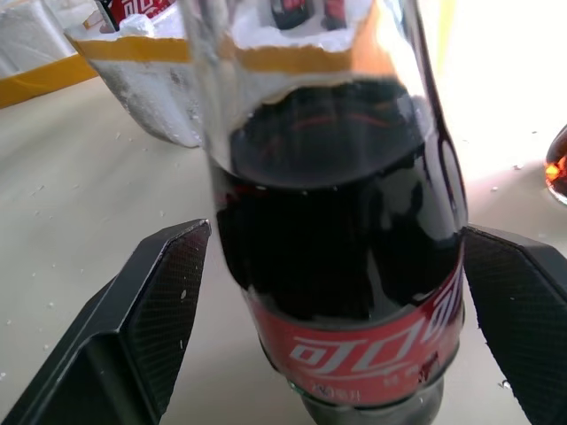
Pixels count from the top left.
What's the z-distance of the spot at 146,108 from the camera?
27.5 cm

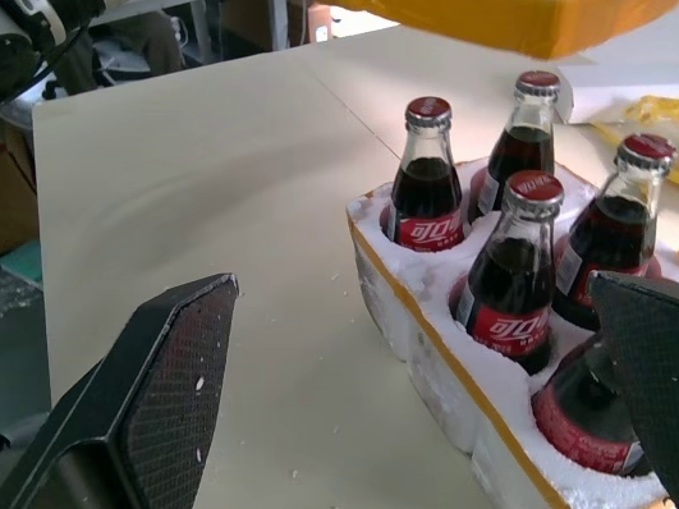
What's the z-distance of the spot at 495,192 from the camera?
35.2 cm

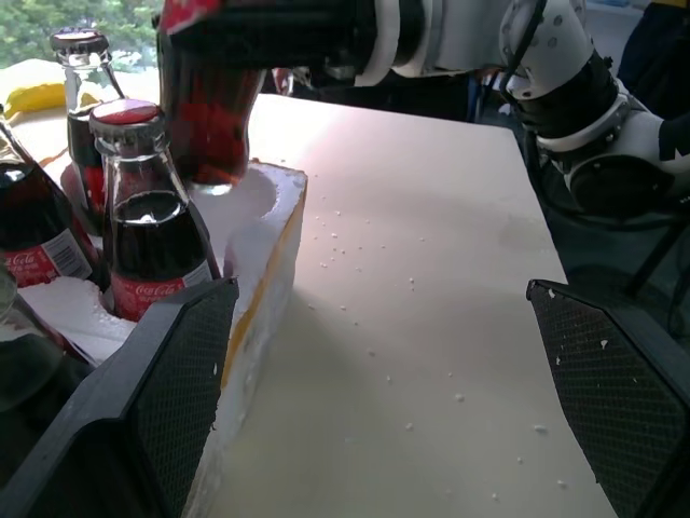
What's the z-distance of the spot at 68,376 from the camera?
13.0 cm

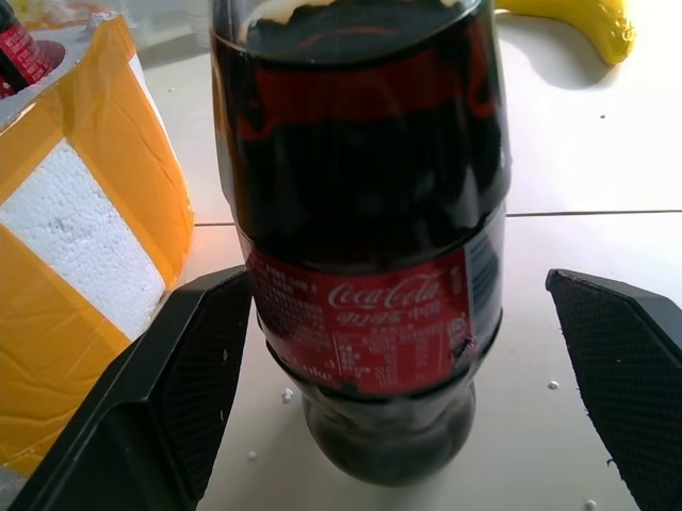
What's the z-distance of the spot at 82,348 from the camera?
14.4 cm

